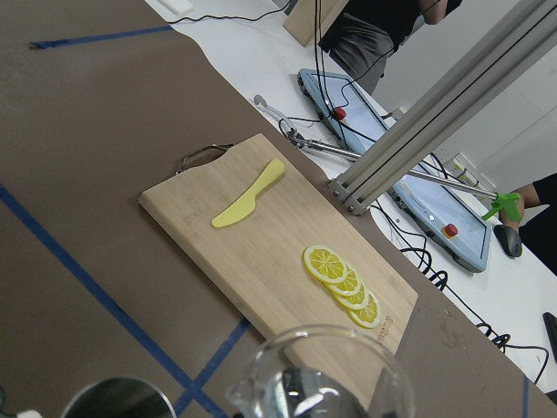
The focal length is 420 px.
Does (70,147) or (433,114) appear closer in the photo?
(70,147)

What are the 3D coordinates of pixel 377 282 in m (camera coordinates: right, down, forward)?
(0.134, 0.099, 0.566)

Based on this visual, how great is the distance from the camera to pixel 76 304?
0.355 m

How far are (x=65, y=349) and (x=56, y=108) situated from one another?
0.883 feet

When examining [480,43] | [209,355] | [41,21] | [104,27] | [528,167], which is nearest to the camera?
[209,355]

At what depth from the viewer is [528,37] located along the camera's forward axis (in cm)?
45.4

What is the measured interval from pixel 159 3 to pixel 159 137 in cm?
55.5

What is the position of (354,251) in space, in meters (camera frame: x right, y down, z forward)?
(0.104, 0.058, 0.578)

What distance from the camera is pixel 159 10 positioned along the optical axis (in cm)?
91.1

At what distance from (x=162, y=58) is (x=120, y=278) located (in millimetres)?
372

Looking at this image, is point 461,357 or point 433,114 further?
point 461,357

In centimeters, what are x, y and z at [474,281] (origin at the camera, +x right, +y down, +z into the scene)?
(45.1, 16.7, 96.6)

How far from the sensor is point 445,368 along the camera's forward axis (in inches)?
22.39

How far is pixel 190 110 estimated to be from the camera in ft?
1.934

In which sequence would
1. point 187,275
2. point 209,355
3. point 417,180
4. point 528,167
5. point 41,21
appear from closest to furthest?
1. point 209,355
2. point 187,275
3. point 41,21
4. point 417,180
5. point 528,167

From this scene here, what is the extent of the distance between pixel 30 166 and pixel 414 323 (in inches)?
19.91

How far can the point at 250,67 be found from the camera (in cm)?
97.7

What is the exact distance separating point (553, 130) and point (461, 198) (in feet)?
4.720

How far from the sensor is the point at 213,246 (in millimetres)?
448

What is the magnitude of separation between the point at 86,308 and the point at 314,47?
107.0 centimetres

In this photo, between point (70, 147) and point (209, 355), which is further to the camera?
point (70, 147)

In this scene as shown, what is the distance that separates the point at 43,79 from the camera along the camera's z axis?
1.570 feet

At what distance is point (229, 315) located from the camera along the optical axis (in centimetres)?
43.1
